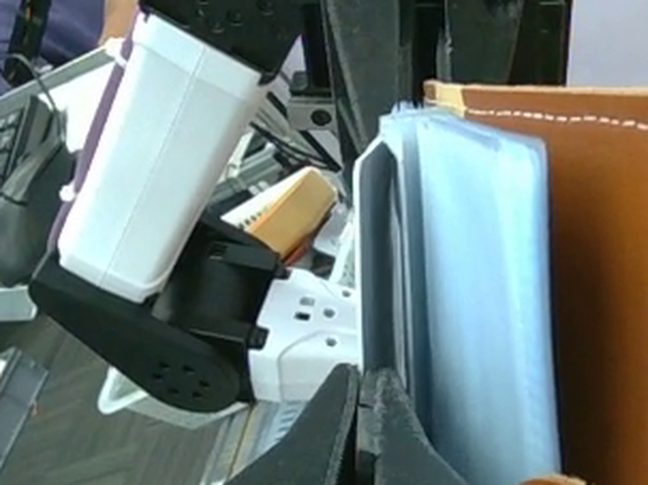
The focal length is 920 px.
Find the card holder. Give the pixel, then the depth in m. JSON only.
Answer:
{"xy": [606, 276], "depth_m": 0.123}

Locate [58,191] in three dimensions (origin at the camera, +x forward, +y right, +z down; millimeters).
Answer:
(605, -167, -32)

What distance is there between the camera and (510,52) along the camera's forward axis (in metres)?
0.21

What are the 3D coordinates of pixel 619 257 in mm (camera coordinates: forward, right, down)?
(121, 40, 2)

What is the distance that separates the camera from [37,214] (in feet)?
1.95

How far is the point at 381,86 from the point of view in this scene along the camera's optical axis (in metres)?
0.21

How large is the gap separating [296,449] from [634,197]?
5.5 cm

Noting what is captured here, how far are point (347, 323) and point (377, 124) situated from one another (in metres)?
0.29

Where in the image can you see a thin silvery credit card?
(377, 218)

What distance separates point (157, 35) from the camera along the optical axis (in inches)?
14.04

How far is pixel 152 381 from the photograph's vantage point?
1.656ft

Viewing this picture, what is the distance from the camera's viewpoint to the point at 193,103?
1.241 feet

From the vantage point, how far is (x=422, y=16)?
0.22 metres

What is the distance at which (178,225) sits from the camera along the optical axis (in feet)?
1.43
